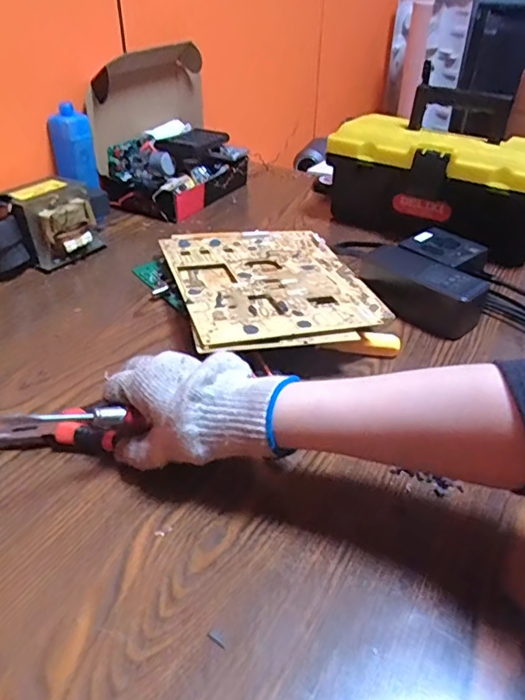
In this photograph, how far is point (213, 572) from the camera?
338 millimetres

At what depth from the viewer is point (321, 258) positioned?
25.33 inches

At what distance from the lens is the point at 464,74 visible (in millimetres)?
1873

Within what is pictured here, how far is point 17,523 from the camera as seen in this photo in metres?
0.364

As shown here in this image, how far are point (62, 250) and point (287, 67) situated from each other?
1132 mm

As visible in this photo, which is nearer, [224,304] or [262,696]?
[262,696]

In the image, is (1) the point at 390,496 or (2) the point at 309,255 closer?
(1) the point at 390,496

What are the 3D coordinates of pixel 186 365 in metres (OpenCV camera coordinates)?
(-0.053, 0.011, 0.377)

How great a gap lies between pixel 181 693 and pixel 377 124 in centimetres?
67.7

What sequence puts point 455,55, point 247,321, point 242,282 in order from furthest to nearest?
point 455,55 → point 242,282 → point 247,321

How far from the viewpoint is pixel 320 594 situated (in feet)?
1.080

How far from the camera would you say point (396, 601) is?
1.068 feet

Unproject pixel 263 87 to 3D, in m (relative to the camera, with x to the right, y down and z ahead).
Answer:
(0.004, -0.782, 1.600)

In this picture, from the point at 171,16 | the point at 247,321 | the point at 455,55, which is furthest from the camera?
the point at 171,16

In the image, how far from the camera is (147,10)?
5.132 feet

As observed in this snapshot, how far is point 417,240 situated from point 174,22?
1.327 meters

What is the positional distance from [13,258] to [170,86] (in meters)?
0.419

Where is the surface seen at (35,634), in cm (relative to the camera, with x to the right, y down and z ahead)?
(-12.9, 16.3, 30.6)

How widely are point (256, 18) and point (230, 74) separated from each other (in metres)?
0.195

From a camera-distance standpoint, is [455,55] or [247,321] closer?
[247,321]

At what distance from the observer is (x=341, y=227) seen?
77.3 centimetres

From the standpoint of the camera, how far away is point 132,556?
1.138 ft

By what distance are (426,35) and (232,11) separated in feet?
1.716
